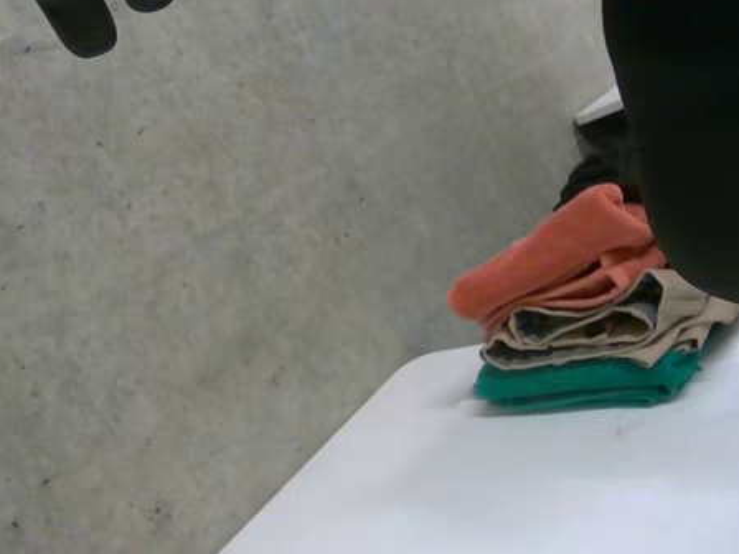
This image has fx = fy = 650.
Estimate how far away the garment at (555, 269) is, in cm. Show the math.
Actual size ≈ 7.7 cm
Edge pixels: (531, 234), (580, 306)
Size in the image = √((580 - 531)² + (306 - 234)²) = 87 px
Distance = focal length × actual size / size in the image = 650 × 7.7 / 87 = 57.5 cm
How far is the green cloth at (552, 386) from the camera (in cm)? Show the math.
Actual size ≈ 19.9 cm
Edge pixels: (475, 392), (689, 377)
Size in the image = √((689 - 475)² + (392 - 377)²) = 215 px
Distance = focal length × actual size / size in the image = 650 × 19.9 / 215 = 60.2 cm
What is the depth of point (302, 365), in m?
0.83
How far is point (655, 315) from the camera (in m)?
0.53
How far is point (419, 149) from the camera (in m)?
1.16
